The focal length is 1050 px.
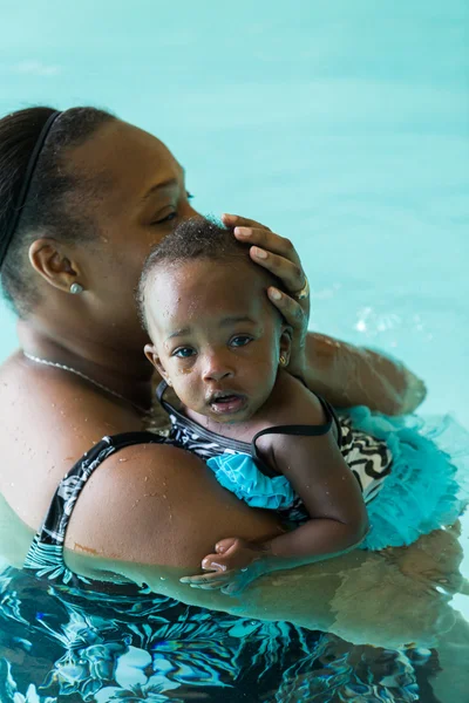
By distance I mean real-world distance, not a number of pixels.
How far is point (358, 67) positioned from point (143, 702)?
18.0 ft

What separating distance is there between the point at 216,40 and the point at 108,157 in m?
5.02

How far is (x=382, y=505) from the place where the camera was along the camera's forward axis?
2379 mm

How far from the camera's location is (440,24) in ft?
23.3

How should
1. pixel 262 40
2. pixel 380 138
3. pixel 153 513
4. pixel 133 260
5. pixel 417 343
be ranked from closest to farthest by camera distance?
1. pixel 153 513
2. pixel 133 260
3. pixel 417 343
4. pixel 380 138
5. pixel 262 40

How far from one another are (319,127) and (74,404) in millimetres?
4209

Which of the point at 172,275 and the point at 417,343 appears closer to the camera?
the point at 172,275

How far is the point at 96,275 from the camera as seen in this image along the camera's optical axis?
97.7 inches

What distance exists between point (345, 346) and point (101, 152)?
857mm

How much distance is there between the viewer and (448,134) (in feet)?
19.8

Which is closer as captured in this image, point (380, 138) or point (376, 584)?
point (376, 584)

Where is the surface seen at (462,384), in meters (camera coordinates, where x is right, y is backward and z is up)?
(0.92, -4.22, -0.14)

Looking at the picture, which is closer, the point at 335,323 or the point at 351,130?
the point at 335,323

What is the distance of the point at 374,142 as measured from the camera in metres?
5.98

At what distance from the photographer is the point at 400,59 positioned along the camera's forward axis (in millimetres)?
6820

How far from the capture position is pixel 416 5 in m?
7.25

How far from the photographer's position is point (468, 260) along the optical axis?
4.92 meters

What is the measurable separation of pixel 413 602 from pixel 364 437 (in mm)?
484

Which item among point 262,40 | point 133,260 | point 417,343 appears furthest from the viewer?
point 262,40

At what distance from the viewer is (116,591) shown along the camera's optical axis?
7.14 ft

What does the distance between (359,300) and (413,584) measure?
101 inches

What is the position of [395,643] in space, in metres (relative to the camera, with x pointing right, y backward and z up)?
(0.32, -2.04, -0.57)

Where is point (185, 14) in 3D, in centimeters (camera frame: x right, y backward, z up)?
(-35, -743, 240)
